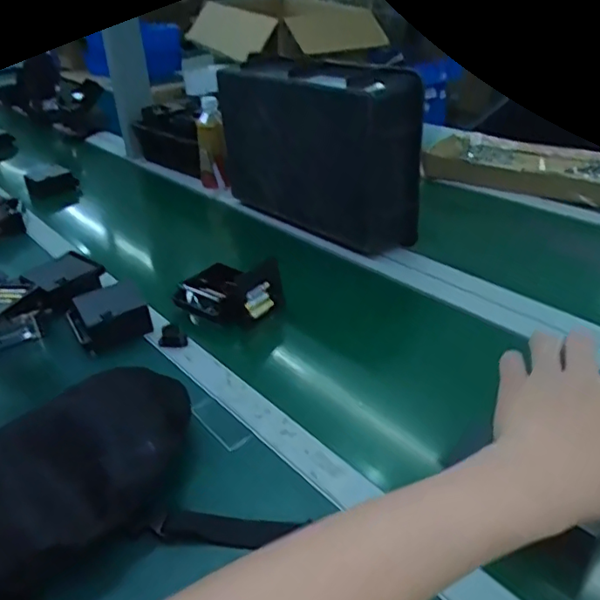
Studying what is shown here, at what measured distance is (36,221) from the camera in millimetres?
1304

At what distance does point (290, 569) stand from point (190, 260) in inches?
59.07

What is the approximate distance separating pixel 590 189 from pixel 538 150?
345 mm

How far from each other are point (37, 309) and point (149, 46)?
1069 millimetres

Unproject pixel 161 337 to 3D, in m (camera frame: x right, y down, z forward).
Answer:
(-0.185, 0.050, 0.764)

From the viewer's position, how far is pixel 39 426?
0.520 m

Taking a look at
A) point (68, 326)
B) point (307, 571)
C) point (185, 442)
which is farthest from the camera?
point (68, 326)

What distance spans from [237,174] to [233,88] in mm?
203

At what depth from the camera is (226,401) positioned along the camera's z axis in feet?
2.112

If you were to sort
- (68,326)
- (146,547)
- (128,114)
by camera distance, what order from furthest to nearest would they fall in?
(128,114), (68,326), (146,547)

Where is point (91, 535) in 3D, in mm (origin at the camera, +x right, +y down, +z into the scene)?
(-171, 193, 467)

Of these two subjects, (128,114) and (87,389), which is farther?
(128,114)

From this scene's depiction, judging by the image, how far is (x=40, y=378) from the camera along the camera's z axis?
2.456ft

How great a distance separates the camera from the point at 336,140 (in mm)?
909

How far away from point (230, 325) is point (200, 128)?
2.017 feet

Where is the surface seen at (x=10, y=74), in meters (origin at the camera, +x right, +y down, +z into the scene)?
(-1.172, -0.914, 2.316)

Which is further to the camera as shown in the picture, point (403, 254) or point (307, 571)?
point (403, 254)

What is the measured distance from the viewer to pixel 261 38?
2.429 m

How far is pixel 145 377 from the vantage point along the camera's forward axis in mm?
590

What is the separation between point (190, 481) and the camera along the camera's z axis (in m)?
0.533

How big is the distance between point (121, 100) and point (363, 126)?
3.168 feet

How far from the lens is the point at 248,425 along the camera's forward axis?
60.5 cm

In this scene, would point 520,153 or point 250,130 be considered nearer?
point 250,130
